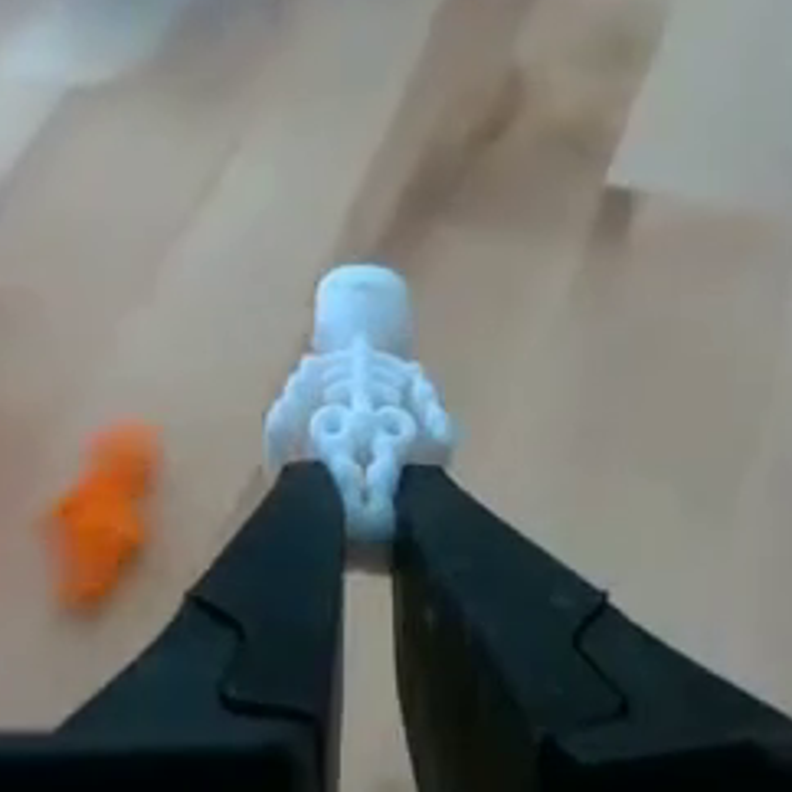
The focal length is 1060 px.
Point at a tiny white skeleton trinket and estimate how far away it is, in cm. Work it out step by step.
Position in the image: (355, 400)
Opposite edges: (290, 374), (452, 435)
Apparent size = √((452 − 290)² + (435 − 374)²) = 173 px
Actual size ≈ 1.8 cm
Depth = focal length × actual size / apparent size = 1060 × 1.8 / 173 = 11.0 cm
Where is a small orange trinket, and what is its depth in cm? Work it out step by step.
Position in the image: (99, 518)
Opposite edges: (84, 614), (115, 424)
Apparent size = √((115 − 84)² + (614 − 424)²) = 193 px
Actual size ≈ 3.7 cm
Depth = focal length × actual size / apparent size = 1060 × 3.7 / 193 = 20.3 cm
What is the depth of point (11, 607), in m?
0.20
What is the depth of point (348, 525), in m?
0.10
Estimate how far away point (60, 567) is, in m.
0.20
